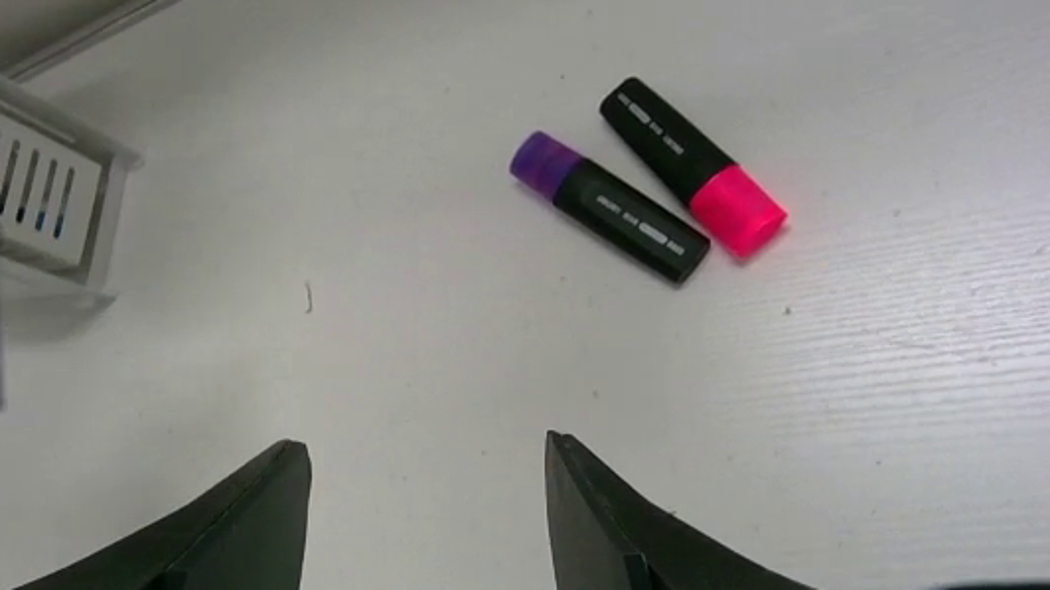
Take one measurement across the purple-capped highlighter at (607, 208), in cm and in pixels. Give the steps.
Real size ≈ 2.5 cm
Edge pixels: (592, 231), (624, 183)
Size in the image = √((624 - 592)² + (231 - 183)²) = 58 px
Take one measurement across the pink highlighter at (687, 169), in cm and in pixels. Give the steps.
Real size ≈ 2.6 cm
Edge pixels: (669, 188), (714, 143)
Size in the image = √((714 - 669)² + (188 - 143)²) = 64 px
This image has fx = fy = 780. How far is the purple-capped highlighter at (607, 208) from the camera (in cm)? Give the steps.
Distance = focal length × real size / size in the image = 780 × 2.5 / 58 = 33.6 cm
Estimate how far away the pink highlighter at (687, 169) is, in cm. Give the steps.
Distance = focal length × real size / size in the image = 780 × 2.6 / 64 = 31.7 cm
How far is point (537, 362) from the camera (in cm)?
36.7
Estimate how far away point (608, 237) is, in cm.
35.4
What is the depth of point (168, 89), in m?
0.565
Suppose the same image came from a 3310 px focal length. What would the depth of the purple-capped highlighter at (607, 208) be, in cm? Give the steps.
Distance = focal length × real size / size in the image = 3310 × 2.5 / 58 = 142.7 cm
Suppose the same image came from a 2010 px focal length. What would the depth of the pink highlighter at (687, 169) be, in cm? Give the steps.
Distance = focal length × real size / size in the image = 2010 × 2.6 / 64 = 81.7 cm
